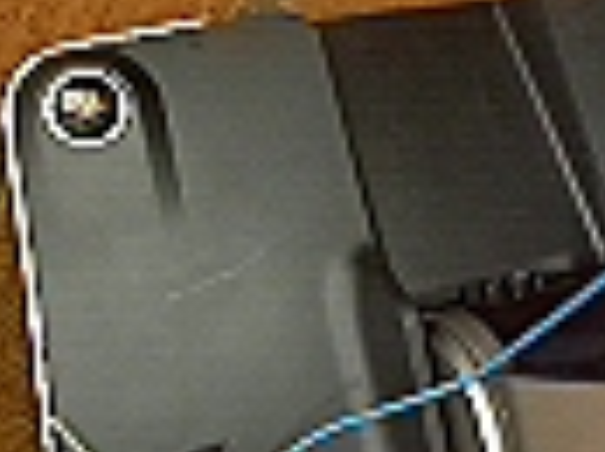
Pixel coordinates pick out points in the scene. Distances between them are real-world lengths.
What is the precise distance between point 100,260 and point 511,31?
0.373 meters

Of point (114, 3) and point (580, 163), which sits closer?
point (580, 163)

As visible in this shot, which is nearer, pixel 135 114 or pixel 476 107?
pixel 135 114

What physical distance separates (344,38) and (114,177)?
213 millimetres

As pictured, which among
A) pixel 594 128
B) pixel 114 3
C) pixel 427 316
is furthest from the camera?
pixel 114 3

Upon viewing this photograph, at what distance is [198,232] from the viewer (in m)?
0.425

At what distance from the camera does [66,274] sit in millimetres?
411

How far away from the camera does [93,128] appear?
0.422m

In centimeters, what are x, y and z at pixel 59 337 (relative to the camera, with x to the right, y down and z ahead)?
(-15.3, 7.0, 40.5)

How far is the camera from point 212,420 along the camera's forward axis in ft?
1.329

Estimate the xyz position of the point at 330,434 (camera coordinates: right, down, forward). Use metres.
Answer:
(0.018, 0.134, 0.412)

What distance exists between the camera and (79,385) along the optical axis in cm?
40.1

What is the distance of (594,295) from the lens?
385 mm

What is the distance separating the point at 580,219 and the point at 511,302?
140 millimetres

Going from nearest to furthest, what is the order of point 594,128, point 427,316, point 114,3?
point 427,316 → point 594,128 → point 114,3

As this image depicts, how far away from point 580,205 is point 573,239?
2.9 cm

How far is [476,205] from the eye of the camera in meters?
0.491

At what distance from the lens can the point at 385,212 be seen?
0.483 metres

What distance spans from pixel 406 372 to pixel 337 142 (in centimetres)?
16.5

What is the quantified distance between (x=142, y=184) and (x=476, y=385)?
0.810 feet

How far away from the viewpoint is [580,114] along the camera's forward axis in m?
0.488

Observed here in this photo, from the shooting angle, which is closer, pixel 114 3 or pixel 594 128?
pixel 594 128

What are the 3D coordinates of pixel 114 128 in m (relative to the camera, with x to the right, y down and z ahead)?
(-0.125, -0.065, 0.423)
